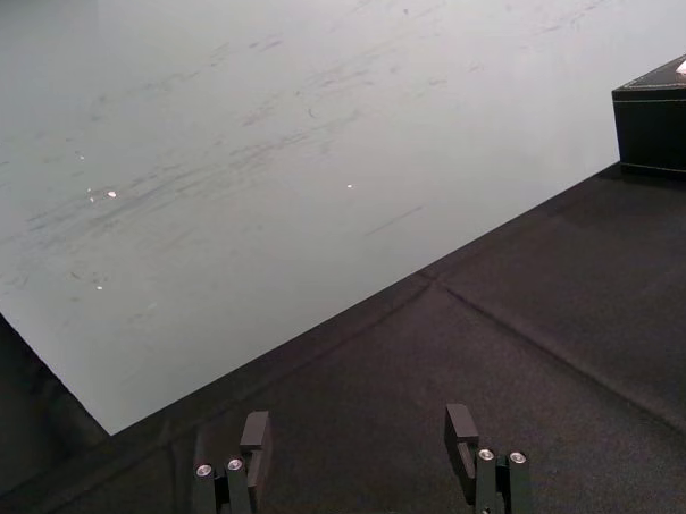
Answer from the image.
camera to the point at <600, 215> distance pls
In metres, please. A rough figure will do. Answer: The distance from the camera to the point at <600, 215> is 0.50 metres.
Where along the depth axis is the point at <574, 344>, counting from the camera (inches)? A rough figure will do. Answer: The point at <574, 344> sits 14 inches from the camera.
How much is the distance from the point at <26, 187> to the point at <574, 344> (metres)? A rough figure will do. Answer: A string stretched from the point at <26, 187> to the point at <574, 344> would measure 0.65 metres.
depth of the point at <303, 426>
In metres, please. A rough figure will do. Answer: The camera sees the point at <303, 426> at a depth of 0.42 metres.
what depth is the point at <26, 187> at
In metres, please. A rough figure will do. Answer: The point at <26, 187> is at a depth of 0.58 metres.
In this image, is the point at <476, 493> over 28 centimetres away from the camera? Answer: no
